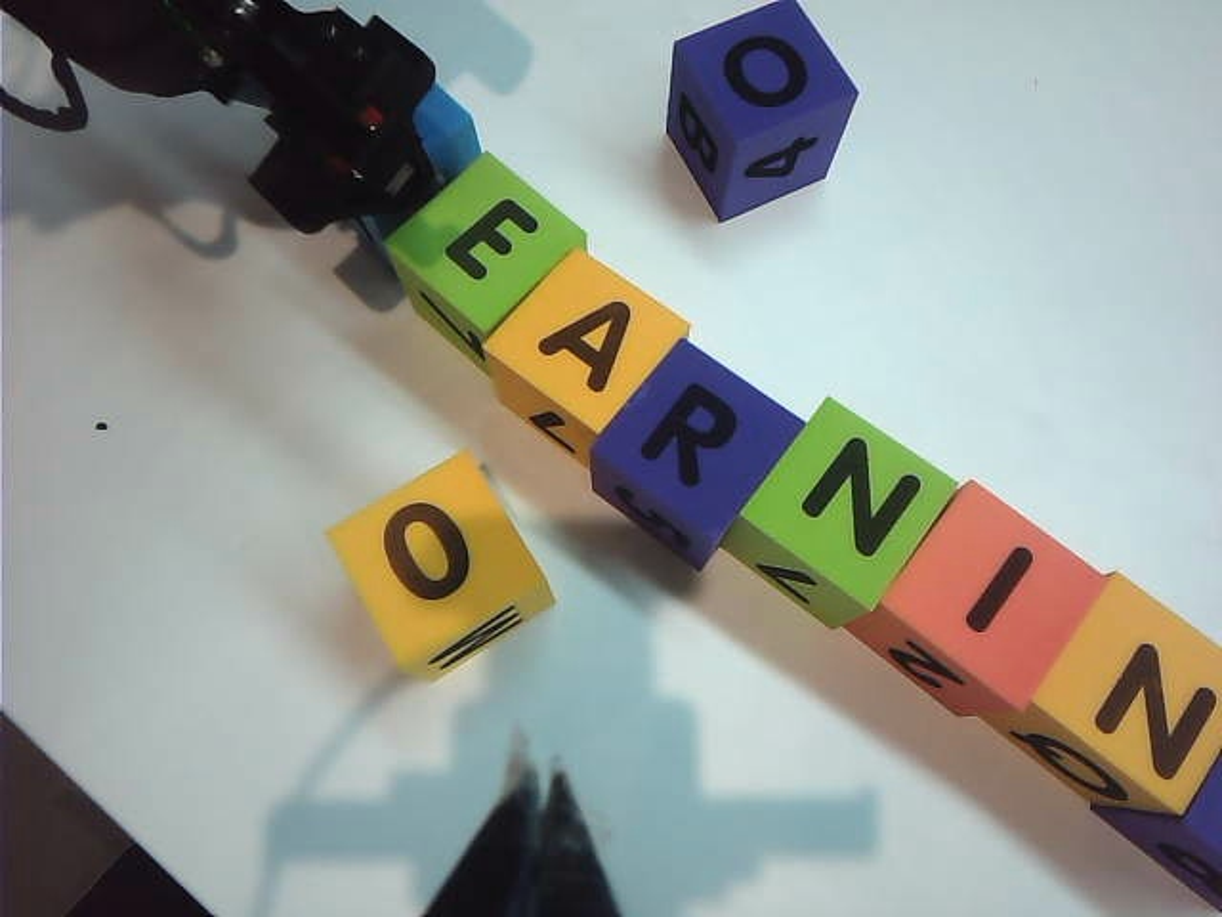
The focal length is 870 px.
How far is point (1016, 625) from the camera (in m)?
0.23
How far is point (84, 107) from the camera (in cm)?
35.7
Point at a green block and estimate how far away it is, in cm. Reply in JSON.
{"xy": [833, 524], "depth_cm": 24.0}
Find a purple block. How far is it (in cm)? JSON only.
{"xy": [684, 453], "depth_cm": 24.9}
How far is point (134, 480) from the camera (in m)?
0.32
